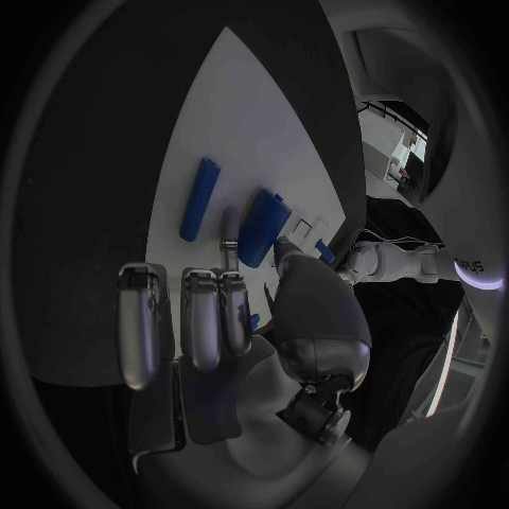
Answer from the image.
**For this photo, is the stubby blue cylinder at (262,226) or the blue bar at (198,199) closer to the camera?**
The blue bar.

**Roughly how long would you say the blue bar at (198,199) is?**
~0.051 metres.

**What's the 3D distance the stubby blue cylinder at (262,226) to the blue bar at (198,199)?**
~0.059 metres.

